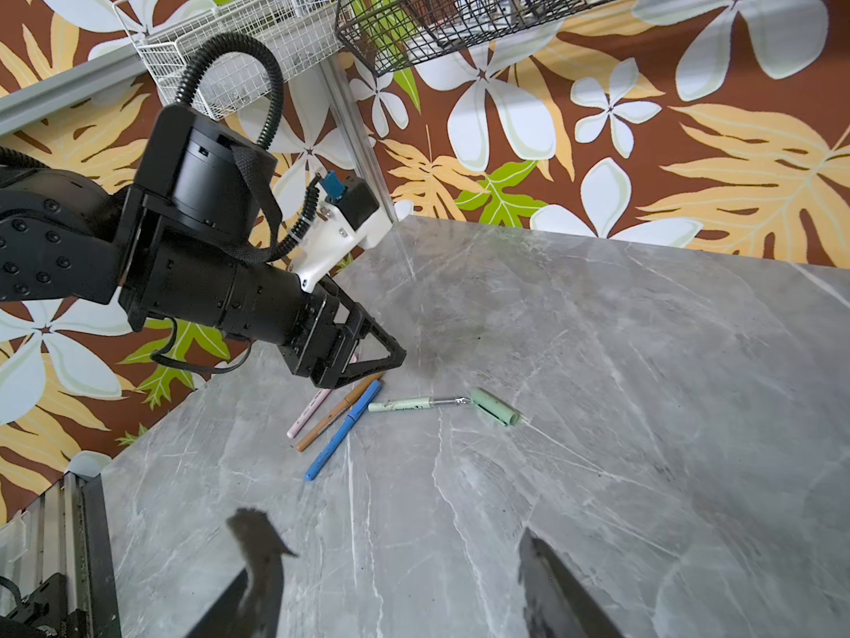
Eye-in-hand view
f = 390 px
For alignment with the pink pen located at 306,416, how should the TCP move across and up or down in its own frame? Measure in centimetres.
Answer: Left: 11.5 centimetres / down: 21.8 centimetres
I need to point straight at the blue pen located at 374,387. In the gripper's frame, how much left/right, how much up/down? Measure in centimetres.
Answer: Left: 2.5 centimetres / down: 17.8 centimetres
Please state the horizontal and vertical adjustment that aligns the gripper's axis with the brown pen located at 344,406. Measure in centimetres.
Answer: Left: 6.3 centimetres / down: 19.8 centimetres
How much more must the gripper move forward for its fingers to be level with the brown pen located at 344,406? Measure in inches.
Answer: 13.2 inches
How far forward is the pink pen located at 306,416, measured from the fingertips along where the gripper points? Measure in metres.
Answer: 0.346 metres
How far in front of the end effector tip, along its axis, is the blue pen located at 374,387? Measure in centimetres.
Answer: 34.6 centimetres
